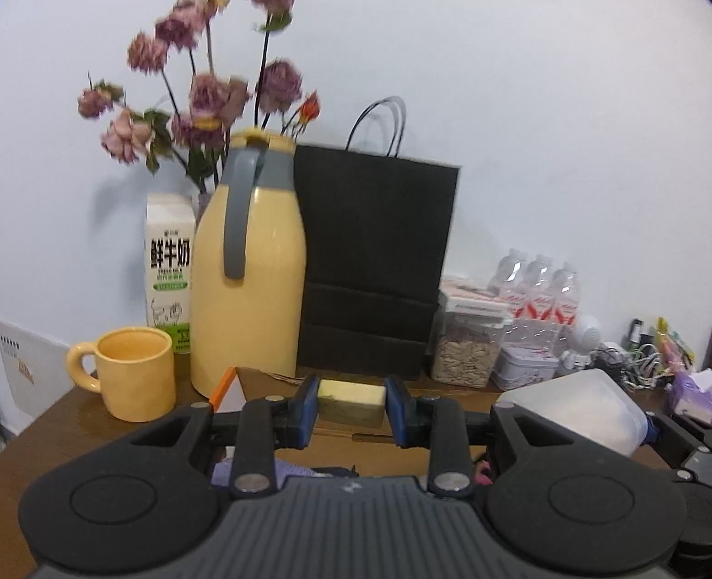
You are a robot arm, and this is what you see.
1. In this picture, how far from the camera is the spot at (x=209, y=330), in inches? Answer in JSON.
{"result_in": 13.9}
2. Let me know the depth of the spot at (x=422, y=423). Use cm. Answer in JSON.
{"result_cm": 10.2}
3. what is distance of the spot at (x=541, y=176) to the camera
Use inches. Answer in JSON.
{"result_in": 22.2}
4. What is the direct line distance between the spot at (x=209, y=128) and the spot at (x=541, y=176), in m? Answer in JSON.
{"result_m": 0.572}
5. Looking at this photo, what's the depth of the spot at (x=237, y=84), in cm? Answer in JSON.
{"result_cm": 35.0}
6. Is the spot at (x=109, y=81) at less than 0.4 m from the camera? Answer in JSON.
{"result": false}
